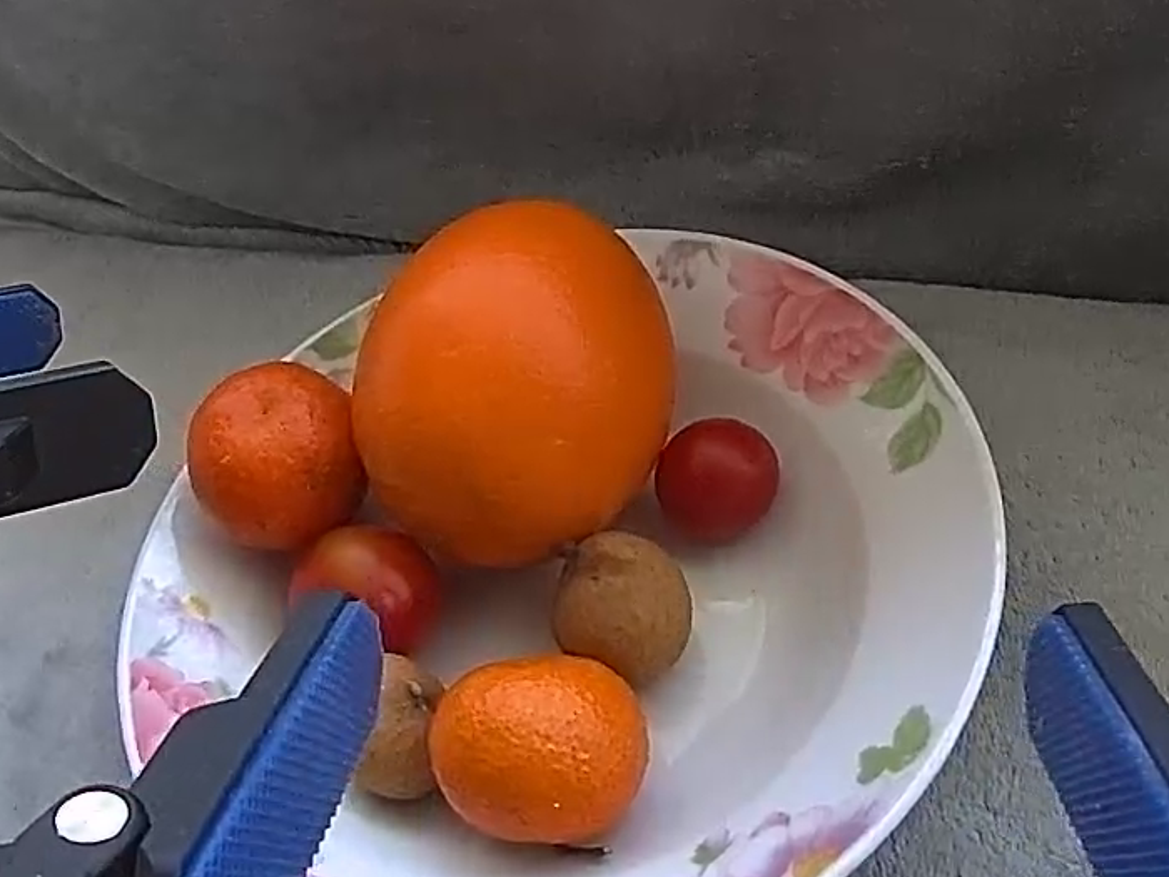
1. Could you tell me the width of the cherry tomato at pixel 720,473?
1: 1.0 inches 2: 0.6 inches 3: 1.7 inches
1
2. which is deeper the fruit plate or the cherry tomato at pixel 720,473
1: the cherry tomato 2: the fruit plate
1
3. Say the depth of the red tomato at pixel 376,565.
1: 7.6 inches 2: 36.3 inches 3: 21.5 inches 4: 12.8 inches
1
